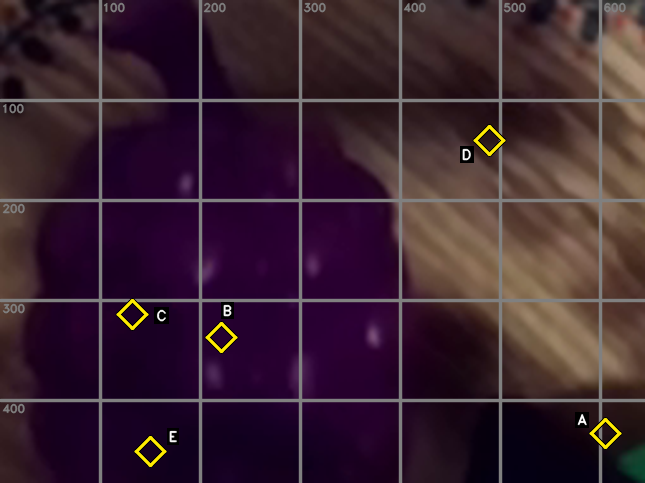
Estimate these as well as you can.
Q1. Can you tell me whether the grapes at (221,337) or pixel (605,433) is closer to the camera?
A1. The grapes at (221,337).

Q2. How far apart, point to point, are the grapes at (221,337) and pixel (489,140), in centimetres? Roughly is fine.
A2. 7 cm.

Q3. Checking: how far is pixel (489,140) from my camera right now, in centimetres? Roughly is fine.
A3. 19 cm.

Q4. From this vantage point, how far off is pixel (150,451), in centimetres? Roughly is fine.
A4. 14 cm.

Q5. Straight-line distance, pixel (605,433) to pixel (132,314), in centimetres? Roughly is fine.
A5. 10 cm.

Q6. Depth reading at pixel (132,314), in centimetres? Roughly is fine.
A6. 14 cm.

